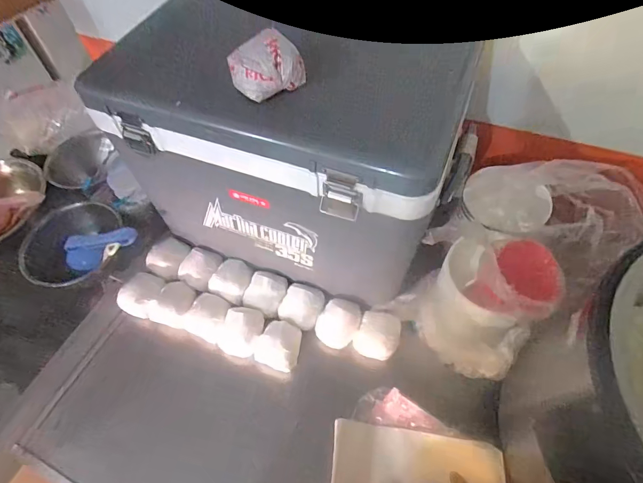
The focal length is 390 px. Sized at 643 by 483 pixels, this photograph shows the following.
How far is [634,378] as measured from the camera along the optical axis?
50.3cm

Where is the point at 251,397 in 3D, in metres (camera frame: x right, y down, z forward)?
(-0.120, 0.266, 0.660)

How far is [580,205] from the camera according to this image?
0.579 meters

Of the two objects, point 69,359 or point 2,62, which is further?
point 2,62

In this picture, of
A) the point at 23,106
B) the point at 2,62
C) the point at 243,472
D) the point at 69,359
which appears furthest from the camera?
the point at 2,62

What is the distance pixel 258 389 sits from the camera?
0.664m

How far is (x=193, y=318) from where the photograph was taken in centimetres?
67.4

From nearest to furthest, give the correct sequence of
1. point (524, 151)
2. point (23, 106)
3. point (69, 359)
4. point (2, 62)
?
1. point (69, 359)
2. point (524, 151)
3. point (23, 106)
4. point (2, 62)

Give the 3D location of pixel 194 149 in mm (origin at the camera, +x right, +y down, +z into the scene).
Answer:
(-174, -125, 526)

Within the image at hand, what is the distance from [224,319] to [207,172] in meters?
0.266

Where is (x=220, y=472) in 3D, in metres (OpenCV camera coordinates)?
(-0.159, 0.361, 0.607)

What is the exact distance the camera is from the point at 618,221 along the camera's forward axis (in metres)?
0.556

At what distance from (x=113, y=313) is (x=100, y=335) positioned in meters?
0.044

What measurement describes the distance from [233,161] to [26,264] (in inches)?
19.61

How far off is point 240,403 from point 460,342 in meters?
0.374

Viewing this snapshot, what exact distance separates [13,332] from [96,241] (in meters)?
0.305

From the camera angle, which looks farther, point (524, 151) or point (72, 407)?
point (524, 151)

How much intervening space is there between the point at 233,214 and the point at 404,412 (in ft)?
1.312

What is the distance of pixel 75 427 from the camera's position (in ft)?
2.075

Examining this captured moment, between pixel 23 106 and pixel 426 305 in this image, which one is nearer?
pixel 426 305

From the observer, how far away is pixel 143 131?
50.2cm

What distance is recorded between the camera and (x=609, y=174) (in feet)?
1.926

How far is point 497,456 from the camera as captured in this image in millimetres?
544
